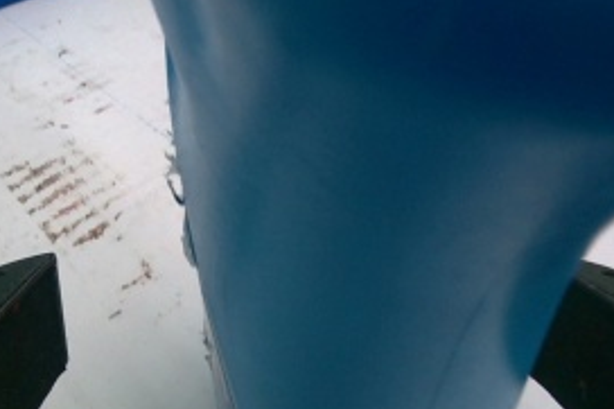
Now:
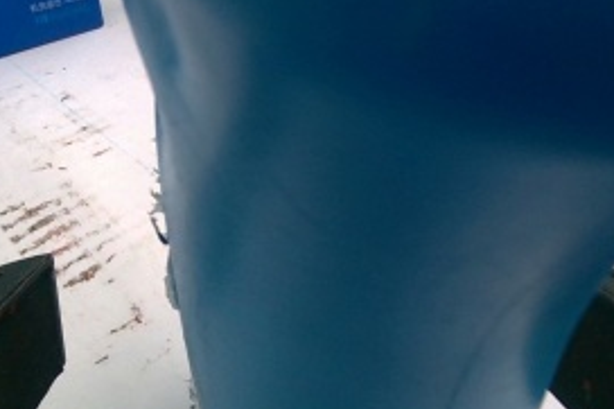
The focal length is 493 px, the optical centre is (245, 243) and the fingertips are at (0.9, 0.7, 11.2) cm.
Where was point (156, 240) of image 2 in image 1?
[170, 200]
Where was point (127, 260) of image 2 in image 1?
[135, 217]
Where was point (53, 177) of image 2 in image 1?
[55, 135]
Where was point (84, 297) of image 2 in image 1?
[94, 254]
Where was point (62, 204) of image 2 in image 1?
[66, 163]
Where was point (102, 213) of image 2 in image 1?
[107, 171]
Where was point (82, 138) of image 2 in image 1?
[82, 95]
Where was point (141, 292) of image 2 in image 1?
[150, 248]
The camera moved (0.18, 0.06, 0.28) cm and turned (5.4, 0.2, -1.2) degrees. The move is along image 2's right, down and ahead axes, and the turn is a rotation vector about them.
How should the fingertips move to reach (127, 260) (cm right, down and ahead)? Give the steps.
In image 1: (135, 217)
Lens distortion: small
Corrected for the turn = (135, 217) rotated by (-5.4, -0.2, 1.2) degrees = (133, 261)
Parallax in x = 133 - 127 = 6 px, too small to triangulate
Depth by eye: about 21.3 cm
Right of the camera = (x - centre x) * depth / focal length = (127 - 245) * 21.3 / 493 = -5.1 cm
Down from the camera = (y - centre y) * depth / focal length = (260 - 243) * 21.3 / 493 = 0.7 cm
From the fingertips = (right, down, depth) - fingertips = (-5.1, 0.7, 21.3) - (0.9, 0.7, 11.2) = (-6.0, 0.0, 10.1) cm
If I closed now, would that point be between the fingertips? no
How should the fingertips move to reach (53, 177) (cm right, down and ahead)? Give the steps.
In image 1: (55, 135)
Lens distortion: small
Corrected for the turn = (55, 135) rotated by (-5.4, -0.2, 1.2) degrees = (58, 179)
Parallax in x = 58 - 53 = 5 px, too small to triangulate
Depth by eye: about 26.1 cm
Right of the camera = (x - centre x) * depth / focal length = (53 - 245) * 26.1 / 493 = -10.2 cm
Down from the camera = (y - centre y) * depth / focal length = (177 - 243) * 26.1 / 493 = -3.5 cm
From the fingertips = (right, down, depth) - fingertips = (-10.2, -3.5, 26.1) - (0.9, 0.7, 11.2) = (-11.1, -4.2, 14.9) cm
If I closed now, would that point be between the fingertips? no
